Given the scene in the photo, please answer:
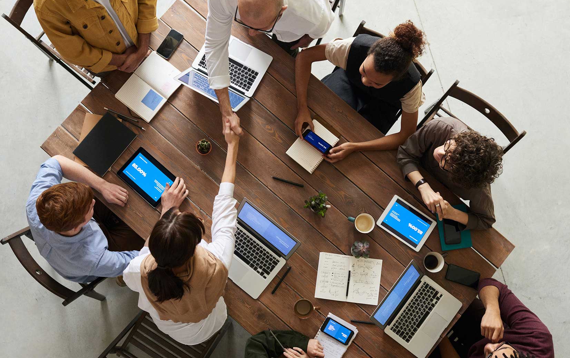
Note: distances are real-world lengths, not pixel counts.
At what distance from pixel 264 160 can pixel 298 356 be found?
39.2 inches

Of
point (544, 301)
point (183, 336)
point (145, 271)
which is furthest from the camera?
point (544, 301)

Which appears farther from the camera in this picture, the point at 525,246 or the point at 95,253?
the point at 525,246

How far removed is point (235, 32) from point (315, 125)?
698 millimetres

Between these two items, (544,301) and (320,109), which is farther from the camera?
(544,301)

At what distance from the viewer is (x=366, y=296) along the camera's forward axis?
2.04 meters

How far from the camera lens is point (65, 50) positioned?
6.62 feet

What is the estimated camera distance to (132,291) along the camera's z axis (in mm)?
2864

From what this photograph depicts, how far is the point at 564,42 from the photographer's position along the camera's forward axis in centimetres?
321

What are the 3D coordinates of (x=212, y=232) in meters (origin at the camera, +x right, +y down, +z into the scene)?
(-0.35, 0.25, 1.92)

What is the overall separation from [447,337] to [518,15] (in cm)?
265

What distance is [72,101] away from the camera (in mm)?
3110

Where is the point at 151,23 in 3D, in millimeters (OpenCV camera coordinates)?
(-731, -855, 2199)

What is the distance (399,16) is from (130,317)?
3.10 meters

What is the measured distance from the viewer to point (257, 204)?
2095mm

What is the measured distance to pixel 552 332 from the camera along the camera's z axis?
285cm

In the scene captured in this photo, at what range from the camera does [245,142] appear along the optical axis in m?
2.15

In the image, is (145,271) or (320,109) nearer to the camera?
(145,271)

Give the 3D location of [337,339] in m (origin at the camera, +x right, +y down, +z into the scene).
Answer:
(0.26, 0.80, 2.00)

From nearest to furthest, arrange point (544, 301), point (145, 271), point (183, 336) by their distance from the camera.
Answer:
1. point (145, 271)
2. point (183, 336)
3. point (544, 301)

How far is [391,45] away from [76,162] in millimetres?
1677

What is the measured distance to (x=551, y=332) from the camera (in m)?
2.85

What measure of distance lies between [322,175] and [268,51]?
77 centimetres
